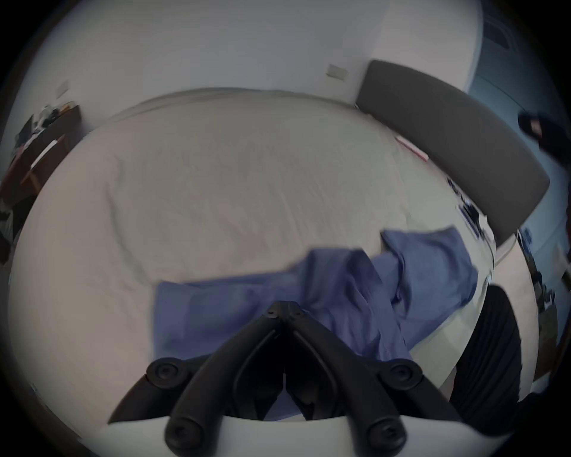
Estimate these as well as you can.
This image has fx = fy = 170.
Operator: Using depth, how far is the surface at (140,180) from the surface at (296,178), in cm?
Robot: Approximately 29.4 cm.
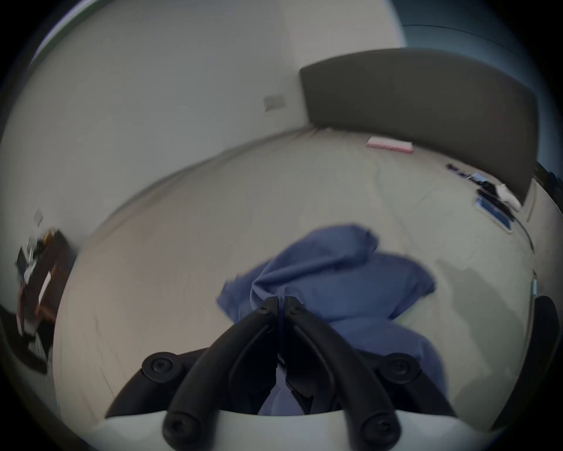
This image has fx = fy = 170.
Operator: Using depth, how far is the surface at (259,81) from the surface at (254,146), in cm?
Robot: Approximately 52.2 cm.
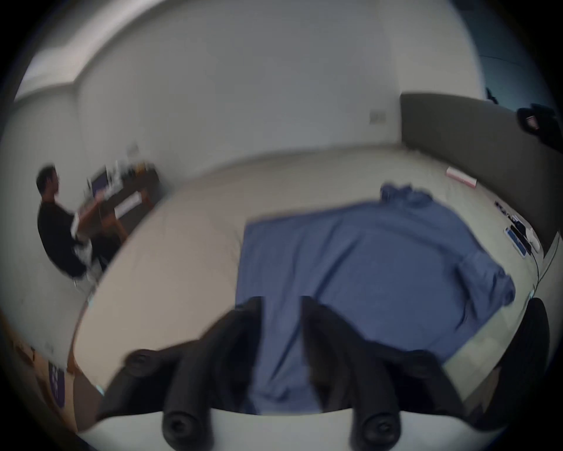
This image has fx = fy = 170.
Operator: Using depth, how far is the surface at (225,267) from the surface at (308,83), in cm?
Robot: Approximately 131.1 cm.
